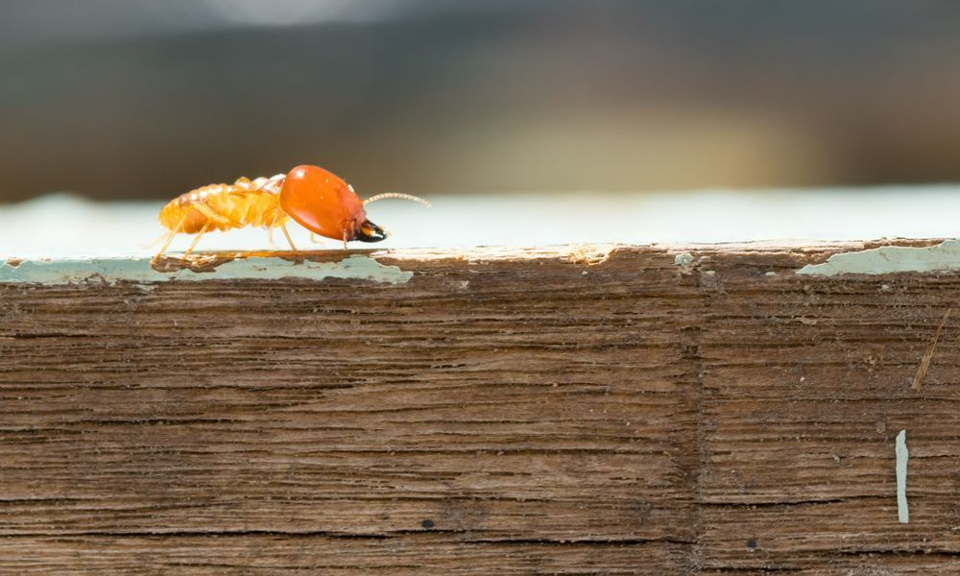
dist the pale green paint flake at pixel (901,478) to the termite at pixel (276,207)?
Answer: As the crow flies, the pale green paint flake at pixel (901,478) to the termite at pixel (276,207) is 0.030 meters.
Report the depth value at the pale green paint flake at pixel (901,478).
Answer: The camera is separated from the pale green paint flake at pixel (901,478) by 0.055 meters.
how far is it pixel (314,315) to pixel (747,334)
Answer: Going straight from pixel (314,315) to pixel (747,334) covers 0.016 meters.
